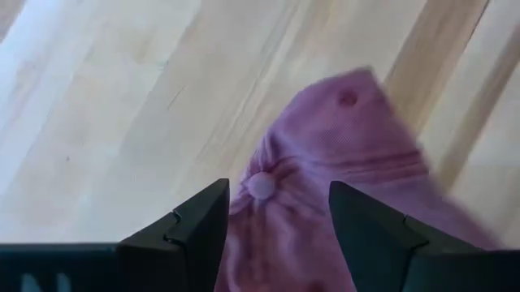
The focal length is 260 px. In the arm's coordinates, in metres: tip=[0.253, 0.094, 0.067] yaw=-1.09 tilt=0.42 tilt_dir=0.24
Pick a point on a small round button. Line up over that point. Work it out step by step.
Small round button: pixel (261, 183)
Where the gripper would land: (270, 185)
Gap right in the image ≈ -0.005 m
Gap up in the image ≈ 0.001 m
Image right, in the arm's axes = (cos(yaw), sin(yaw)) = (cos(-1.09), sin(-1.09)) = (0.462, -0.887)
Image up, in the arm's axes = (-sin(yaw), cos(yaw)) = (0.887, 0.462)
Move = gap right * image right + gap up * image up = -0.005 * (0.462, -0.887) + 0.001 * (0.887, 0.462) = (-0.001, 0.005) m
New position = tip + move = (0.253, 0.094) + (-0.001, 0.005) = (0.252, 0.099) m
Distance to move = sqrt((-0.001)^2 + 0.005^2) = 0.005 m
Lined up already (within 0.02 m)? 0.005 < 0.02, so yes
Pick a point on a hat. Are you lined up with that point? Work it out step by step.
Hat: pixel (323, 155)
Where the gripper would land: (270, 185)
Gap right in the image ≈ 0.027 m
Gap up in the image ≈ 0.017 m
Image right, in the arm's axes = (cos(yaw), sin(yaw)) = (cos(-1.09), sin(-1.09)) = (0.462, -0.887)
Image up, in the arm's axes = (-sin(yaw), cos(yaw)) = (0.887, 0.462)
Move = gap right * image right + gap up * image up = 0.027 * (0.462, -0.887) + 0.017 * (0.887, 0.462) = (0.028, -0.016) m
New position = tip + move = (0.253, 0.094) + (0.028, -0.016) = (0.281, 0.078) m
Distance to move = sqrt(0.028^2 + (-0.016)^2) = 0.032 m
Lined up (within 0.02 m)? 0.032 >= 0.02, so no
